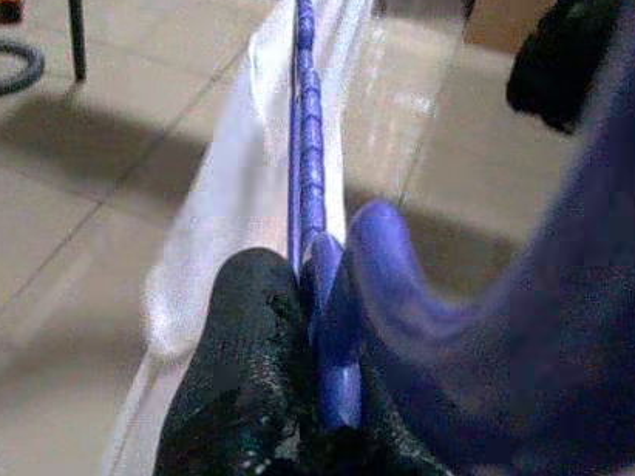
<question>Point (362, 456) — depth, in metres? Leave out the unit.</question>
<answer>0.065</answer>
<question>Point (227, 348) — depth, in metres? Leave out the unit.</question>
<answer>0.068</answer>
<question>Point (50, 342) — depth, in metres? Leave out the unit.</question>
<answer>0.939</answer>
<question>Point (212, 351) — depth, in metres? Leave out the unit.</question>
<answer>0.069</answer>
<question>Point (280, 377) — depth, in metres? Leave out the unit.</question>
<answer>0.065</answer>
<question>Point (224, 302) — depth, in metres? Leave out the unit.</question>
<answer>0.077</answer>
